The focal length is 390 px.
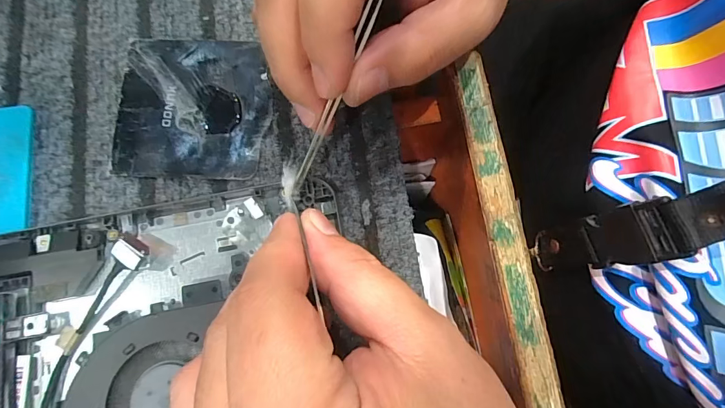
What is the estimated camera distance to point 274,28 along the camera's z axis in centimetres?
13.9

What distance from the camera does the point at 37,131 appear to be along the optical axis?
20.3 cm

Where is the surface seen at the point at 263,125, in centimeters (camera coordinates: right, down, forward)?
(-5.0, -4.0, 20.1)

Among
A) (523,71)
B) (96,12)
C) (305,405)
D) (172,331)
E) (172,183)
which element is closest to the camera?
(305,405)

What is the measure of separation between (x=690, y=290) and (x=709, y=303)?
1.0 cm

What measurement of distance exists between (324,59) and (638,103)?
0.207 m

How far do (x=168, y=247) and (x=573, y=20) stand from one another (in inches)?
14.30

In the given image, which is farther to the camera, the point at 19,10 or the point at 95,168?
the point at 19,10

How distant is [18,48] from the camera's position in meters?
0.214

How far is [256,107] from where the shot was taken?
0.204 m

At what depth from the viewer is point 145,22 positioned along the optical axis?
0.713ft

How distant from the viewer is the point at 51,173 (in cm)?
19.8

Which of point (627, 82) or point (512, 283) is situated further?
point (627, 82)

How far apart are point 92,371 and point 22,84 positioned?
0.516ft

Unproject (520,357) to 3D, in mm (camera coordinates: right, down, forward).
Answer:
(72, 70, 178)

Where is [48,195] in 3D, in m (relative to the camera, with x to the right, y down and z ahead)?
(-0.156, -0.004, 0.196)

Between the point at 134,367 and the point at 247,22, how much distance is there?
0.179m

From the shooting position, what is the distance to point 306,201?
188 millimetres

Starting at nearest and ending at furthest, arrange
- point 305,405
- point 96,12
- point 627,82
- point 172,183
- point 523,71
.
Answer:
point 305,405, point 172,183, point 96,12, point 627,82, point 523,71

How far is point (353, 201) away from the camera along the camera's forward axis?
193mm

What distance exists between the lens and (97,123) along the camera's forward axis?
0.204 meters

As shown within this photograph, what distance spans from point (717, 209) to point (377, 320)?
177mm

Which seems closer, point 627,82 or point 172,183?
point 172,183
